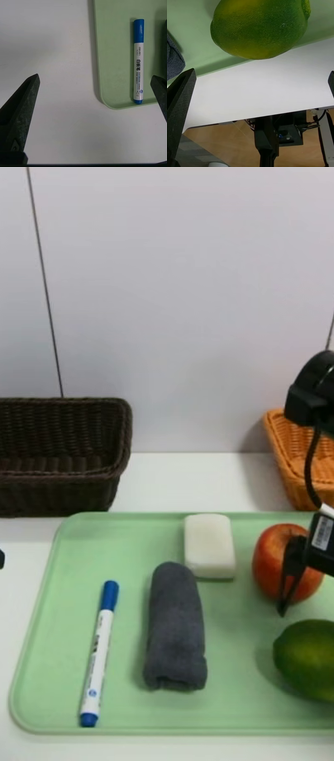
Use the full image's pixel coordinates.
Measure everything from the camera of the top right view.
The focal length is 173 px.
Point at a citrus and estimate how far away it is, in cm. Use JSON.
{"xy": [259, 22], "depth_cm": 12.3}
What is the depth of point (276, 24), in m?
0.123
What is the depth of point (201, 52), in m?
0.223
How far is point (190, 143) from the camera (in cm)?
250.3
